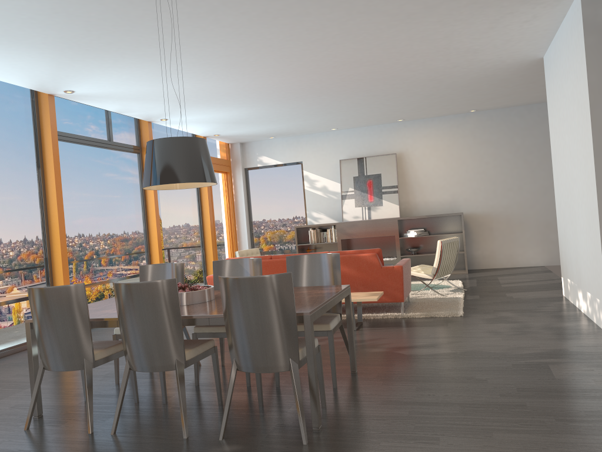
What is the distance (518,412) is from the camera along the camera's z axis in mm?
3139

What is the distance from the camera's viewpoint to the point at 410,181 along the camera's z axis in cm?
1086

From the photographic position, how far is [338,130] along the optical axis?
444 inches

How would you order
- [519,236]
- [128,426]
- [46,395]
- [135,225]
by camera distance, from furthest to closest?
[519,236] > [135,225] > [46,395] > [128,426]

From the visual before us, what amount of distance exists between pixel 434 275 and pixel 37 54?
5.60m

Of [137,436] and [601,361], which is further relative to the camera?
[601,361]

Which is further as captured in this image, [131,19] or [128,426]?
[131,19]

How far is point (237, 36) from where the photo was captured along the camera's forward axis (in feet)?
17.1

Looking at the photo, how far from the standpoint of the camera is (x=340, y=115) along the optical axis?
31.7 ft

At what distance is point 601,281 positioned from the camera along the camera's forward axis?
485 cm

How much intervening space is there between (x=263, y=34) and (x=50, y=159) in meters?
3.37

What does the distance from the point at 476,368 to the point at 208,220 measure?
7.44 meters

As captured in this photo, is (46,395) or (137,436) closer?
(137,436)

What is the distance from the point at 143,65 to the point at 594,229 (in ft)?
16.4

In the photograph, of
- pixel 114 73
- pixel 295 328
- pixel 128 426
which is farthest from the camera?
pixel 114 73

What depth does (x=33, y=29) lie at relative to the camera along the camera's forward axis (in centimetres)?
463

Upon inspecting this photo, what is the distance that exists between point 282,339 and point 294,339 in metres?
0.08

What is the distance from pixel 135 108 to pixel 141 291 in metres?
5.30

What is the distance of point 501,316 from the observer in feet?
19.3

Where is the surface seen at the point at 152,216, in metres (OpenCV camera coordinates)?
(-2.51, -0.08, 8.81)

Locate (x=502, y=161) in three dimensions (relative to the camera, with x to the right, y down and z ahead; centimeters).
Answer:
(400, -118, 1032)

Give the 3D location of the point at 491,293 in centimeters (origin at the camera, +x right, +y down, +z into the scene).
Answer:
(273, 103, 748)

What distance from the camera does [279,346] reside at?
120 inches
